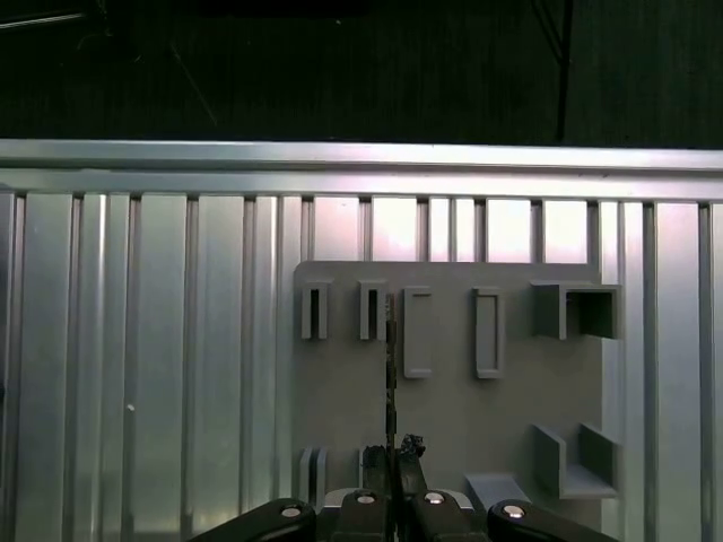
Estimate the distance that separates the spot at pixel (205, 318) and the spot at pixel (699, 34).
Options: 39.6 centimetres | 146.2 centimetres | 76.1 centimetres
146.2 centimetres
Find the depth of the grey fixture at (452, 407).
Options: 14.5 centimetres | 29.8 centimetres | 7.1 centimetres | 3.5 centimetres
29.8 centimetres
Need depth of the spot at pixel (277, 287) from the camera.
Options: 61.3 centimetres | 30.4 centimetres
30.4 centimetres
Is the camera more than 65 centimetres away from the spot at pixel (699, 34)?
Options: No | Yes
Yes
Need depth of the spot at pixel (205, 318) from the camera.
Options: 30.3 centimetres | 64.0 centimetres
30.3 centimetres
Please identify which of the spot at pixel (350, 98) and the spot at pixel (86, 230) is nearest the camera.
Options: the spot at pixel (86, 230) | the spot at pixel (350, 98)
the spot at pixel (86, 230)
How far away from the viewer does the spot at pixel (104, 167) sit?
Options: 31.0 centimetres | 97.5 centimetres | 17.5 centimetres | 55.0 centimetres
31.0 centimetres
